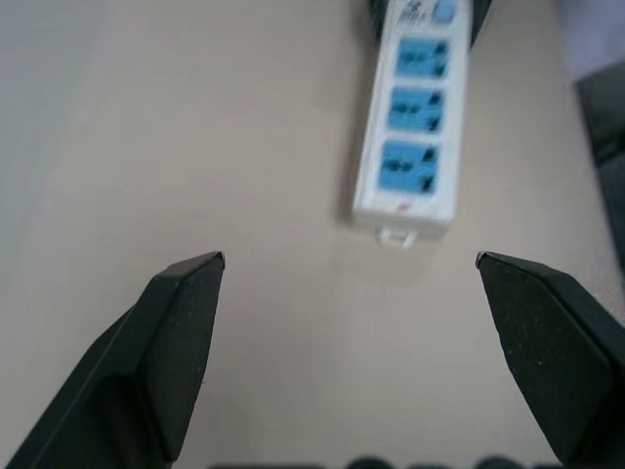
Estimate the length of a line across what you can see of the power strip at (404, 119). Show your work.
Actual size ≈ 5.3 cm
Edges: (369, 115), (462, 126)
Size in pixels = √((462 - 369)² + (126 - 115)²) = 94 px
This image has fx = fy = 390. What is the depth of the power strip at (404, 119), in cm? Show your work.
Depth = focal length × actual size / size in pixels = 390 × 5.3 / 94 = 22.0 cm
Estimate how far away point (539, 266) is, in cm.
8.3
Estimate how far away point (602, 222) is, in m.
0.23
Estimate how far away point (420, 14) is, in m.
0.25
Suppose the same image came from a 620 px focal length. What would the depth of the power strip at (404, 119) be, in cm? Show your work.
Depth = focal length × actual size / size in pixels = 620 × 5.3 / 94 = 35.0 cm
